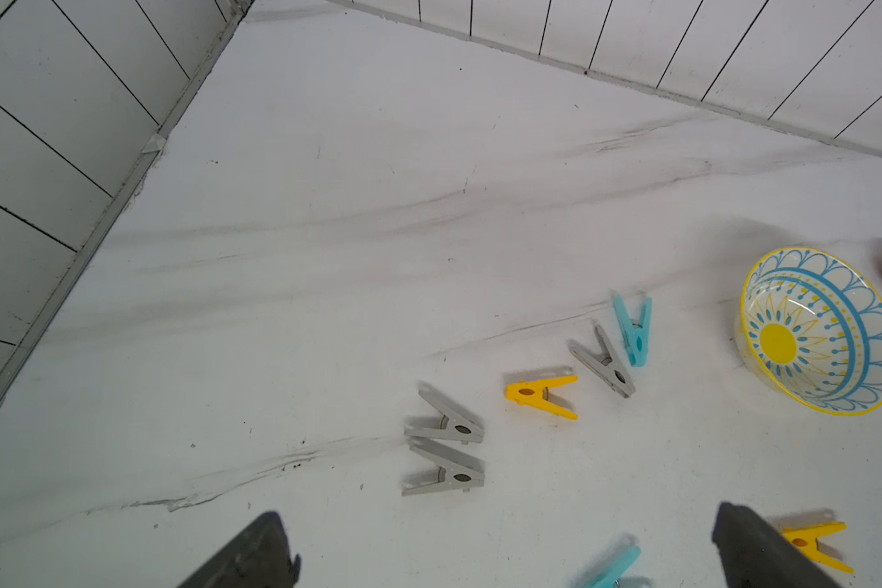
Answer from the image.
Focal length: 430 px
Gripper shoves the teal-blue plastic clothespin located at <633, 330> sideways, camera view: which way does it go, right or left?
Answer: right
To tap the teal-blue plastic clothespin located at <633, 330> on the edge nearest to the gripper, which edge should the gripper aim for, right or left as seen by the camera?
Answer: left
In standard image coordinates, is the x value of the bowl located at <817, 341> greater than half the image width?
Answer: yes
